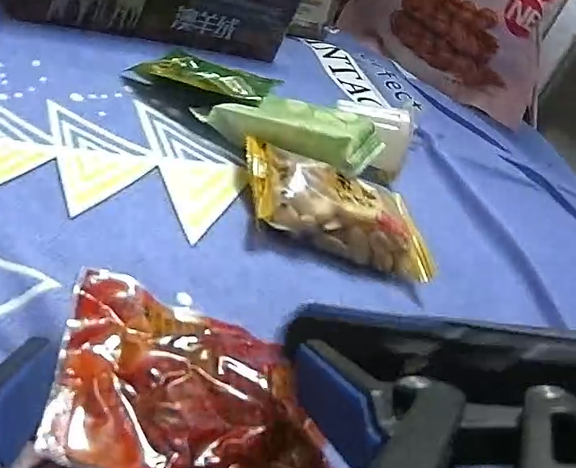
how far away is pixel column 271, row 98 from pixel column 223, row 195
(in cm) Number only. 8.4
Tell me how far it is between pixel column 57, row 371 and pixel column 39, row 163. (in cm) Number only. 9.7
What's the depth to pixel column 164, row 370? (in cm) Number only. 15.9
